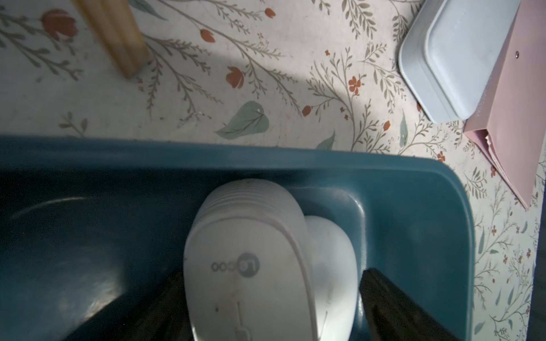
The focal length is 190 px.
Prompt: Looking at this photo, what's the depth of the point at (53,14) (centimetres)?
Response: 8.2 centimetres

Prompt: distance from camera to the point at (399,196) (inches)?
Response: 4.7 inches

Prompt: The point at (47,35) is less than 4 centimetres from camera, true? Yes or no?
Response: no

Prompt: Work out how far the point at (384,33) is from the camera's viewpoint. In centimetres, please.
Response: 16.3 centimetres

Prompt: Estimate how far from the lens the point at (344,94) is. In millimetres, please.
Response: 148 millimetres

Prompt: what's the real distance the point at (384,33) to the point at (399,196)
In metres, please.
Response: 0.133 metres

